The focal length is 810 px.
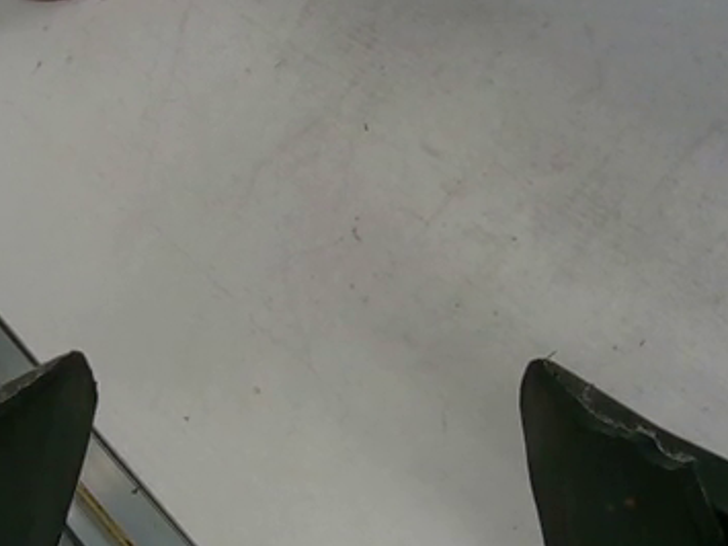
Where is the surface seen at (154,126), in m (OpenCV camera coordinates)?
(-0.117, -0.082, 0.445)

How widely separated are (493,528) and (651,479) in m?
0.246

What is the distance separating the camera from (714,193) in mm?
341

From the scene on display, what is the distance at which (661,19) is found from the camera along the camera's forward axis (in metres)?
0.375

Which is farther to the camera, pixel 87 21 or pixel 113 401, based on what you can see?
pixel 87 21

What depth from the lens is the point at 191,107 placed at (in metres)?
0.442

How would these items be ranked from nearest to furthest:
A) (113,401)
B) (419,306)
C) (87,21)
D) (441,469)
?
(441,469)
(419,306)
(113,401)
(87,21)

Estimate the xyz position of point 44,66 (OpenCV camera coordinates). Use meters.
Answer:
(-0.197, -0.127, 0.487)

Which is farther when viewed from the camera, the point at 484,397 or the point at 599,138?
the point at 599,138

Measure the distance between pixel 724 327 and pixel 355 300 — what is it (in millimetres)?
157

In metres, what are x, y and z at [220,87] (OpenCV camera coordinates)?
(-0.079, -0.102, 0.440)

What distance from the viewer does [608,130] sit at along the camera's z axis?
1.198 ft

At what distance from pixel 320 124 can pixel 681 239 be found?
182 millimetres

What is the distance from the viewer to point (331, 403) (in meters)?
0.361

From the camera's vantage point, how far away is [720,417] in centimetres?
31.2

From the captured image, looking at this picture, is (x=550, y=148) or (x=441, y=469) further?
(x=550, y=148)

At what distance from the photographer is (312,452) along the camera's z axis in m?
0.356

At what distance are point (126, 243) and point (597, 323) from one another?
243 mm

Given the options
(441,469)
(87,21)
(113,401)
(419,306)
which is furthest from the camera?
(87,21)

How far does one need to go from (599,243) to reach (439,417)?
10.2cm

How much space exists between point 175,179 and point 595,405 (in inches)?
13.60

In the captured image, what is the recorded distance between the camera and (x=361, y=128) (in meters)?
0.404

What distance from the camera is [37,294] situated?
43.1 centimetres
